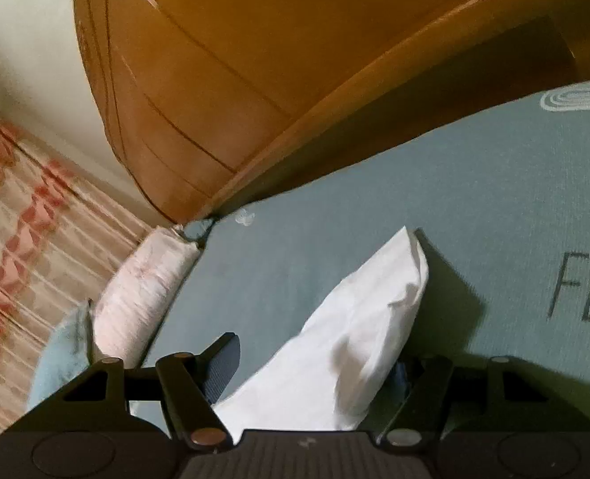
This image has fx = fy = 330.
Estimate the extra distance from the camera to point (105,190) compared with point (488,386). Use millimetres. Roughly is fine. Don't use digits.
two thousand one hundred thirty-two millimetres
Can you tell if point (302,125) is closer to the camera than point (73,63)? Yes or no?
yes
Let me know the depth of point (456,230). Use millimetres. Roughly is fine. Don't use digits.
one hundred fifty millimetres
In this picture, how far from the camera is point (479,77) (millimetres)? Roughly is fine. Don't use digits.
one hundred seventy-four millimetres
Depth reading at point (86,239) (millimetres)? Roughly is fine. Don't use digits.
two thousand one hundred four millimetres
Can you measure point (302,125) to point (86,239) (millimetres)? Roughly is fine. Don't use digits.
two thousand three hundred seventy-three millimetres
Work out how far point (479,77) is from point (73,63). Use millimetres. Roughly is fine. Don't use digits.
one thousand eight hundred ninety-six millimetres
